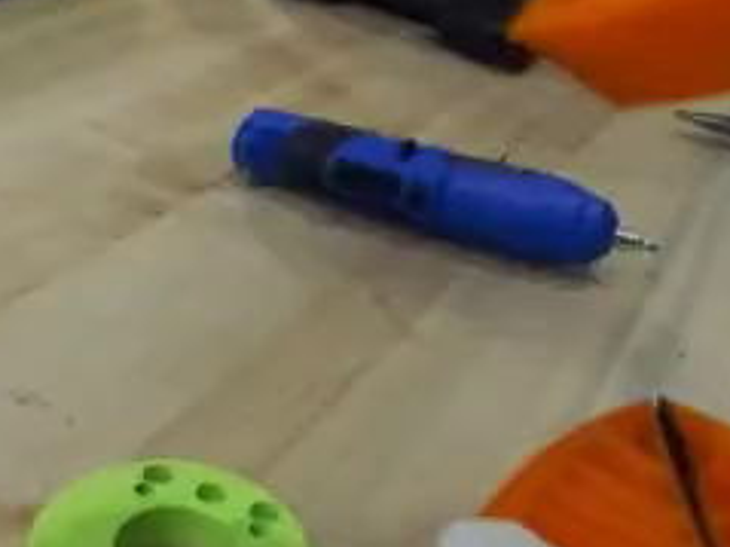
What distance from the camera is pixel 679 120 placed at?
847 millimetres

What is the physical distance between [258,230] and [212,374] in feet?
0.421

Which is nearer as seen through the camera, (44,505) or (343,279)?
(44,505)

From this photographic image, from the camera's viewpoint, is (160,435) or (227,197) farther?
(227,197)

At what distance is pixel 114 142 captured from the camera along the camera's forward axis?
620 mm

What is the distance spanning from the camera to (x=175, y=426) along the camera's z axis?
426mm

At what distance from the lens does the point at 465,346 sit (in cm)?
51.7

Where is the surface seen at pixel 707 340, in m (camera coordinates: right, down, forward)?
(0.177, 0.035, 0.571)

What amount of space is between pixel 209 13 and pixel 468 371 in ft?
1.421

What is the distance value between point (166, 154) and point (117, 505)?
0.992 ft

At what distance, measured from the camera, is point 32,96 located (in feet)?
2.124

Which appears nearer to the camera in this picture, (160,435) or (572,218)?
(160,435)

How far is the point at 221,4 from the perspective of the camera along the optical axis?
0.848 meters

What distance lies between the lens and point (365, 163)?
58.6cm

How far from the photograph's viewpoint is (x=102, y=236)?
1.747ft

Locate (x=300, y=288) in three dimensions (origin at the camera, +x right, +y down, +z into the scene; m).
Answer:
(-0.030, 0.008, 0.532)

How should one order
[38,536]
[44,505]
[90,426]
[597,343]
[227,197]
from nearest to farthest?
1. [38,536]
2. [44,505]
3. [90,426]
4. [597,343]
5. [227,197]

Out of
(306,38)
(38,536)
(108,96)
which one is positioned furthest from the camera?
(306,38)

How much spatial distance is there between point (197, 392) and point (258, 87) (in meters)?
0.330

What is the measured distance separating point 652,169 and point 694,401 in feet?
0.900

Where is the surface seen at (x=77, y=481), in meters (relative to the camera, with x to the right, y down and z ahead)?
(-0.094, 0.068, 0.362)

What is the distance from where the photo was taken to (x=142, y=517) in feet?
1.170

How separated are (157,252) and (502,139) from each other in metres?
0.294
